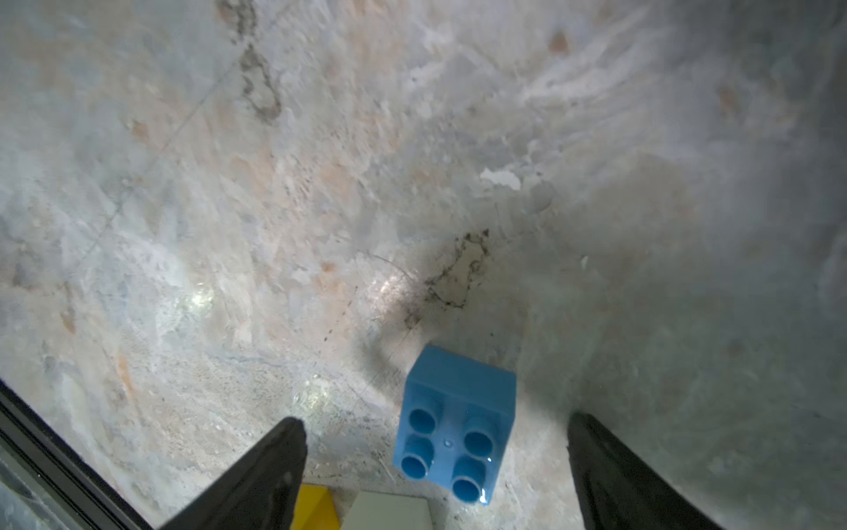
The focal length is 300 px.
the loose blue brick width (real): 1.2 inches.
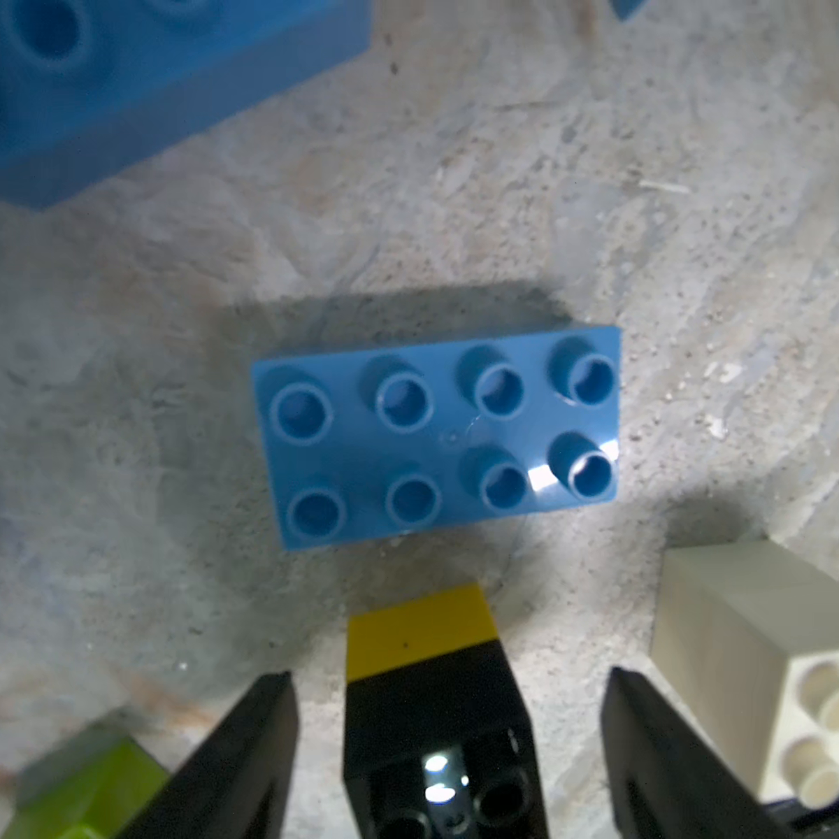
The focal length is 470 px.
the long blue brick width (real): 1.2 inches.
